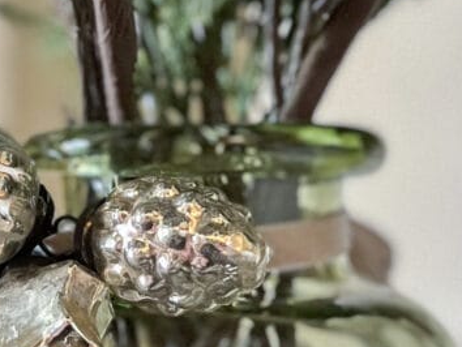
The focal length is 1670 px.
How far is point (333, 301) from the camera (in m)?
0.42
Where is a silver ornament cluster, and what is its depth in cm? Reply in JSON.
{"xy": [30, 286], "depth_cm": 33.1}
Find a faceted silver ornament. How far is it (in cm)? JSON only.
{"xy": [175, 245], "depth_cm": 32.9}
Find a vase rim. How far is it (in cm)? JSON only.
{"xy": [209, 149], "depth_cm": 40.3}
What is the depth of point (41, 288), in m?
0.33
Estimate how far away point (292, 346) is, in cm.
41.8
